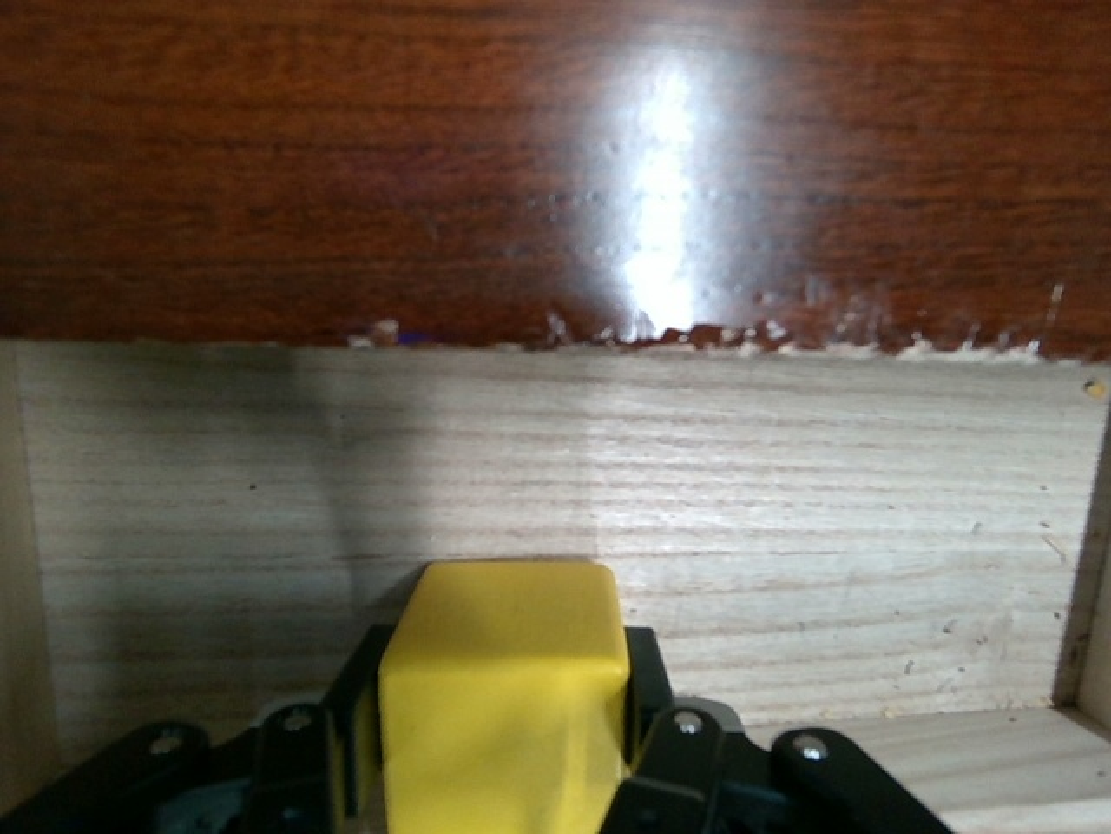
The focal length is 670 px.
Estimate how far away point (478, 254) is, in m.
0.083
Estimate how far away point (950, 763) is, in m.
0.192
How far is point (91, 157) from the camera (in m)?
0.076
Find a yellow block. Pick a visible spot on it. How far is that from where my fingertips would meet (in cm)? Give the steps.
Where the fingertips would meet: at (515, 664), depth ≈ 16.4 cm
Yellow block: at (504, 681), depth ≈ 13.1 cm
Forward = object depth − fingertip depth = 13.1 − 16.4 = -3.3 cm
Right of the fingertips ≈ 0.0 cm
Down from the fingertips ≈ -0.8 cm
Straight-line distance = √(forward² + right² + down²) = √((-3.3)² + 0.0² + (-0.8)²) = 3.4 cm
